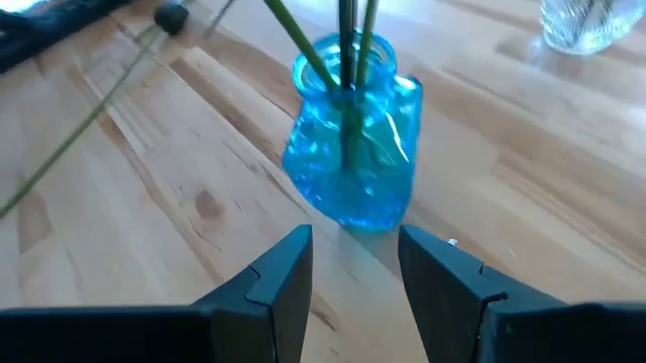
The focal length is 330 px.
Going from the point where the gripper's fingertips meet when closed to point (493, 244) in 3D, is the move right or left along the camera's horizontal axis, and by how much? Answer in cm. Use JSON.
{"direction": "right", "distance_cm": 9.8}

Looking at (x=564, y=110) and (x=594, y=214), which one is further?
(x=564, y=110)

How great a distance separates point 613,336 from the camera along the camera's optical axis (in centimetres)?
3.6

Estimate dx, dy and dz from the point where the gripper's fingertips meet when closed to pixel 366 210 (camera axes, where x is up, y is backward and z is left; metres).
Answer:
(0.003, -0.081, -0.011)

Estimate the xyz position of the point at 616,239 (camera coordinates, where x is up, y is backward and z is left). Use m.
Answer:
(-0.036, -0.205, -0.180)

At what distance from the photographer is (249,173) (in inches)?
11.32

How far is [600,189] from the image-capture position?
0.734 ft

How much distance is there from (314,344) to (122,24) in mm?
537

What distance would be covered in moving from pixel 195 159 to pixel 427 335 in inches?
10.94

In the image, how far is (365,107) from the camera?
0.150 meters

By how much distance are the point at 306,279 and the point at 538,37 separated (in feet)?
1.136

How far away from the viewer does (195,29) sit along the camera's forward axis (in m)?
0.440

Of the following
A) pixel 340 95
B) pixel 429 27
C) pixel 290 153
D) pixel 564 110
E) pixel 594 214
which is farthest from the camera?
pixel 429 27

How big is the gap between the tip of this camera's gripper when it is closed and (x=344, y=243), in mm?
130

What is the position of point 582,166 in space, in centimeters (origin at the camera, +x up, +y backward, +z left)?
(1.1, -23.4, -18.3)

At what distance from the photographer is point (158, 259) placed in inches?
10.16

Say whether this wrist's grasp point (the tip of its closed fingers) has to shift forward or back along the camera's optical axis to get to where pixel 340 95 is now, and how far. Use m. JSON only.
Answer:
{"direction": "forward", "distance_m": 0.036}

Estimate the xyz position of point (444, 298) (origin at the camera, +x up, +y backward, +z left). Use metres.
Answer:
(-0.026, -0.073, -0.026)

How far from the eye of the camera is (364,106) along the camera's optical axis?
0.150 meters

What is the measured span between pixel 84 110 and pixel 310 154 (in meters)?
0.367

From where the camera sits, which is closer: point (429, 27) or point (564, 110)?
point (564, 110)

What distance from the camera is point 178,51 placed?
41.8cm

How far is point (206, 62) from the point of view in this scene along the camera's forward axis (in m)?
0.394

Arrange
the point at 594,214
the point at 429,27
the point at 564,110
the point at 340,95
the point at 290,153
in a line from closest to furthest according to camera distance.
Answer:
the point at 340,95, the point at 290,153, the point at 594,214, the point at 564,110, the point at 429,27

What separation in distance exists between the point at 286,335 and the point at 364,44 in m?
0.119

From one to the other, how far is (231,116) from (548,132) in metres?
0.282

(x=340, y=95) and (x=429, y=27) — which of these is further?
(x=429, y=27)
